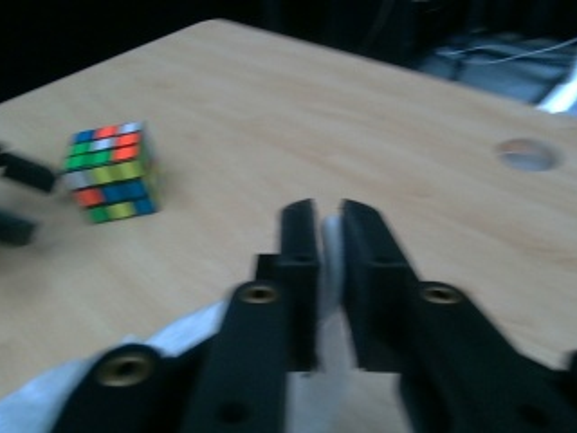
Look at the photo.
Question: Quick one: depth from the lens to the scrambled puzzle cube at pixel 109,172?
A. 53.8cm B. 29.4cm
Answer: B

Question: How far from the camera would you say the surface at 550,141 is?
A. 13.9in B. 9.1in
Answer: A

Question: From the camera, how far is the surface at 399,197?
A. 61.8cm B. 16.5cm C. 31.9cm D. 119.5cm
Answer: C

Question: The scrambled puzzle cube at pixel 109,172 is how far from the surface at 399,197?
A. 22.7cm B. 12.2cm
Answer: A

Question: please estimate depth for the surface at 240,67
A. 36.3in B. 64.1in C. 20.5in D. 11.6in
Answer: C

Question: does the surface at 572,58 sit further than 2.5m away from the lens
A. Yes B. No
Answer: B

